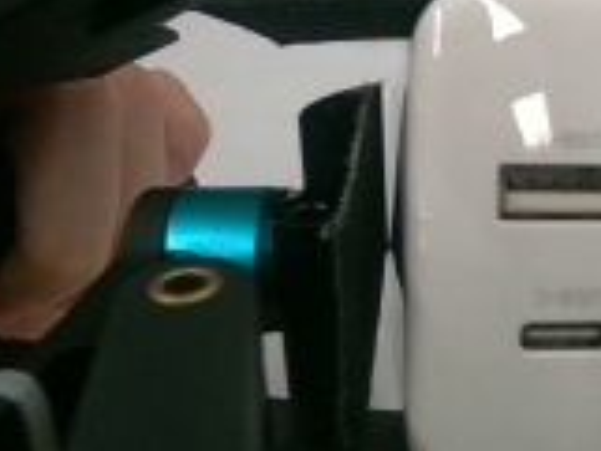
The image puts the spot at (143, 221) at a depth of 9 cm.
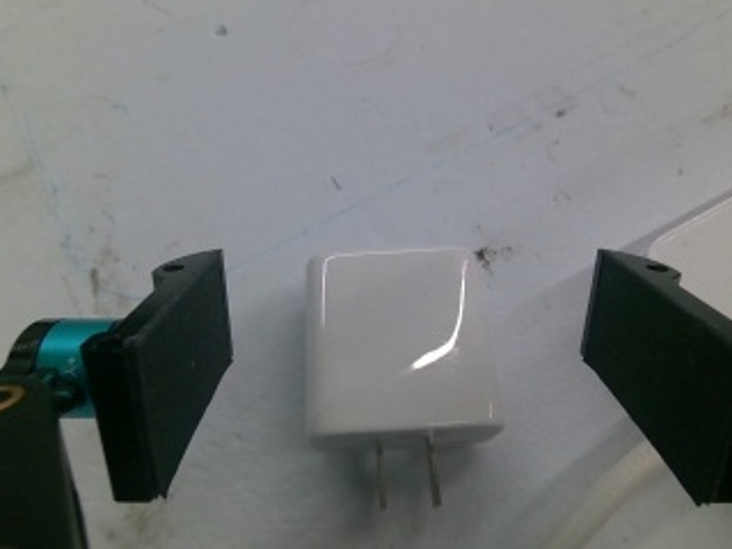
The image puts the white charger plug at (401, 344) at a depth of 12 cm.
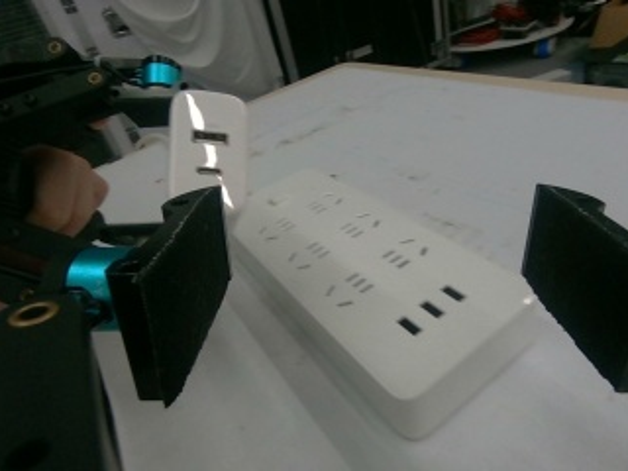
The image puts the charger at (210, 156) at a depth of 15 cm.
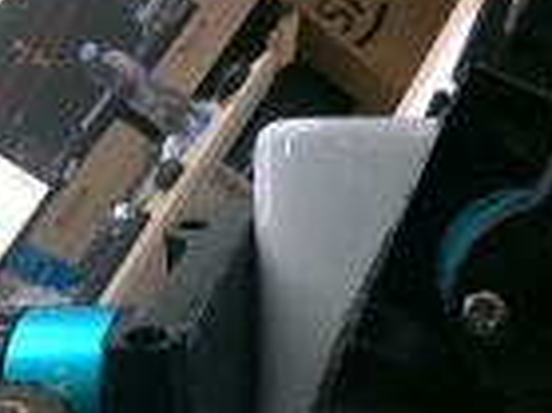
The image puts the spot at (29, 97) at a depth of 184 cm.
